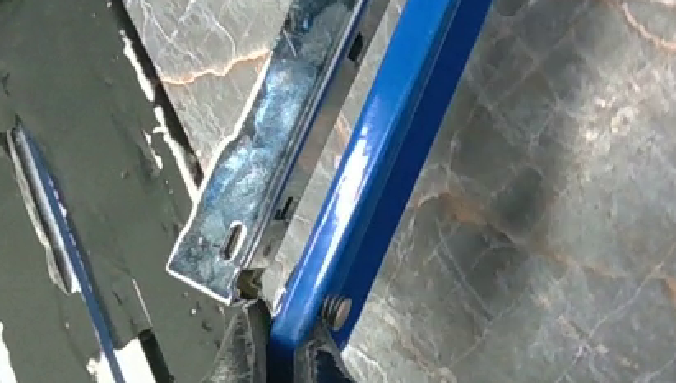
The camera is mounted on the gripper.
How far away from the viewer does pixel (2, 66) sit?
roughly 11 inches
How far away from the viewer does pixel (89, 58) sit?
roughly 10 inches
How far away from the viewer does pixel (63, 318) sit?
roughly 10 inches
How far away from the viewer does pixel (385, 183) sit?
roughly 5 inches
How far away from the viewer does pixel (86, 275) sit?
roughly 9 inches
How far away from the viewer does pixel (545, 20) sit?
roughly 6 inches
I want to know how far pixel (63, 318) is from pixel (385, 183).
roughly 7 inches
